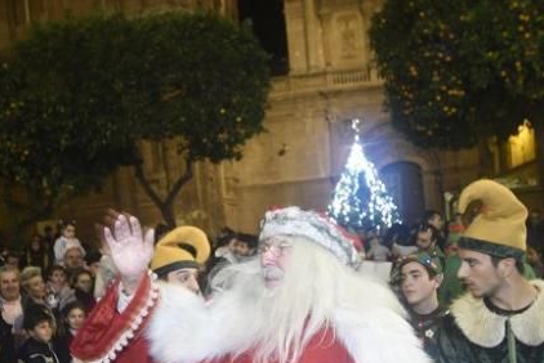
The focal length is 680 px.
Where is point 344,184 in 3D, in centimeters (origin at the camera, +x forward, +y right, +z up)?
(2411, 251, -16)

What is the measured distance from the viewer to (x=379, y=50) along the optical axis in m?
18.6

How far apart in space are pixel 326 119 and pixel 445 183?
23.5ft

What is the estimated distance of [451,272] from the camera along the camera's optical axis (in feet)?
23.6

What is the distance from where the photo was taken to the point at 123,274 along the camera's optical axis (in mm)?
2959

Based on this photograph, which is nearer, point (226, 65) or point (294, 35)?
point (226, 65)

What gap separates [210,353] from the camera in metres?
2.64

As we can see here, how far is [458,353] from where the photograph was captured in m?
3.61

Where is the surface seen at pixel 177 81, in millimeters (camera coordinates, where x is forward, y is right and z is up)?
(20294, -2825, 2905)

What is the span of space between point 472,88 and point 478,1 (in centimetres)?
202

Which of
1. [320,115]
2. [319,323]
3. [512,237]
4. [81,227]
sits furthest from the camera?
[320,115]

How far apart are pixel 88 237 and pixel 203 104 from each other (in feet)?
33.9

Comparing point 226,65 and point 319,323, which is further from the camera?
point 226,65

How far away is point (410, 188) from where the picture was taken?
37.2m

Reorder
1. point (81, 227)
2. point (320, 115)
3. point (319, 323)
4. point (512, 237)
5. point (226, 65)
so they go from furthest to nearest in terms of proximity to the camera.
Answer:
point (320, 115) > point (81, 227) > point (226, 65) > point (512, 237) > point (319, 323)

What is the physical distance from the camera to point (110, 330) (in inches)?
113

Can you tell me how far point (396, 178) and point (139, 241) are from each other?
35.0 metres

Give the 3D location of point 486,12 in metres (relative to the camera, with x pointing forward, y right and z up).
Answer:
(15.31, 4.50, 3.52)

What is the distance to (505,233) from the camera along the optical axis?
344cm

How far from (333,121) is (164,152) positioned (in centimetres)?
1154

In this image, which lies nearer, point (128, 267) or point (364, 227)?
point (128, 267)

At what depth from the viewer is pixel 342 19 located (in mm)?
36902

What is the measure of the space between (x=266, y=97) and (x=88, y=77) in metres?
5.84
